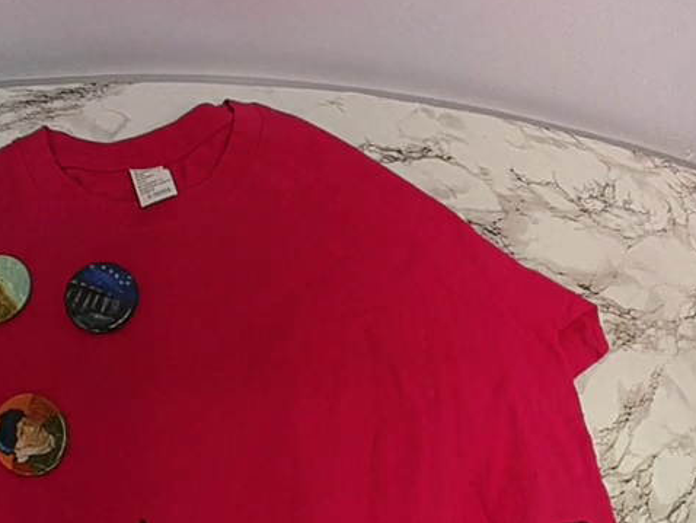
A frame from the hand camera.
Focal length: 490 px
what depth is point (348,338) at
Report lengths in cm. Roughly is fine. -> 29 centimetres.
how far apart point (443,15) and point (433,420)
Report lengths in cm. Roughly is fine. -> My estimate is 33 centimetres.
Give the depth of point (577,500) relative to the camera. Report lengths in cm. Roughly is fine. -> Looks like 27 centimetres.
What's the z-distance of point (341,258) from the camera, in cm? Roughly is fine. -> Looks like 31 centimetres.
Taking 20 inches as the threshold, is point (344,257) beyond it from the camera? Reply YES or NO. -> NO
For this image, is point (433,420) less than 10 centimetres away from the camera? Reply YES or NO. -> NO
